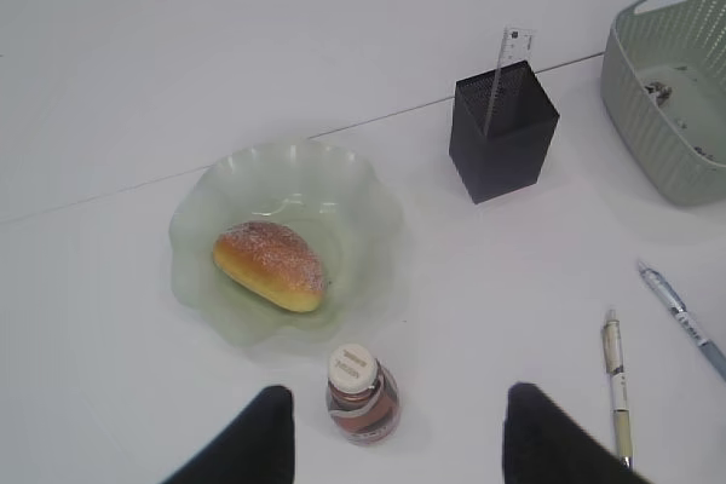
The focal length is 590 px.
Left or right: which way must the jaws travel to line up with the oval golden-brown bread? left
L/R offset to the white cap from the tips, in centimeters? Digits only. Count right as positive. -2.6
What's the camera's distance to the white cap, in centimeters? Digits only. 38.3
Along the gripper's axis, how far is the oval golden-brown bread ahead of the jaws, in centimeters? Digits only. 39.7
